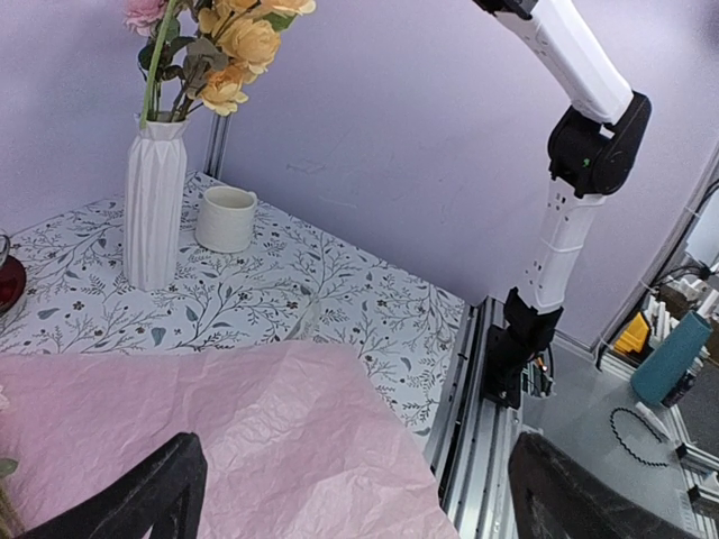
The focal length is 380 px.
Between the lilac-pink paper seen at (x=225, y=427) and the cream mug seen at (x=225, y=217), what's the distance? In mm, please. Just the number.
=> 343
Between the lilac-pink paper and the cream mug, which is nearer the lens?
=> lilac-pink paper
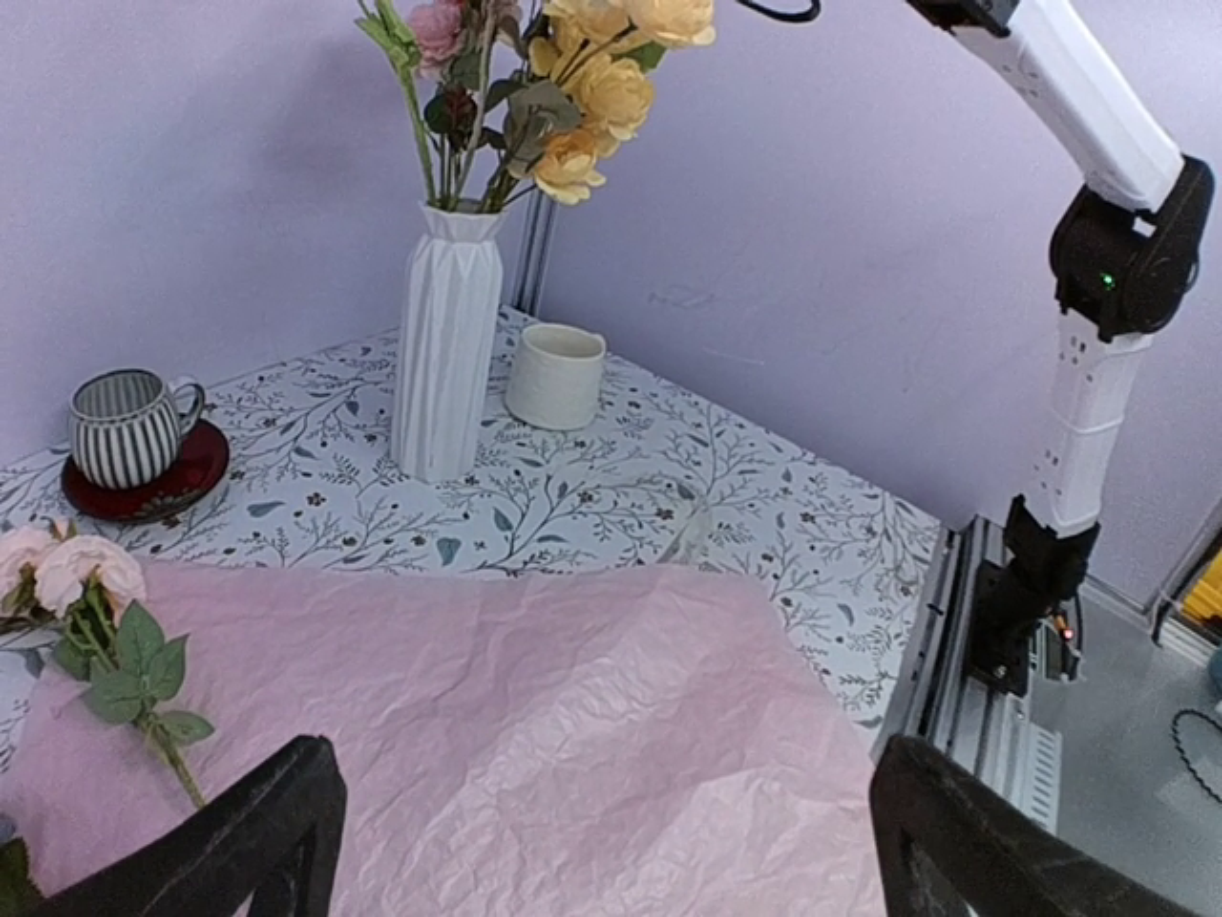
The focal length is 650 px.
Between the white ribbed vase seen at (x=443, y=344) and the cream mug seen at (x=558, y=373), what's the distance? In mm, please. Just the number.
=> 173
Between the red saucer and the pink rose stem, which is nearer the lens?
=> pink rose stem
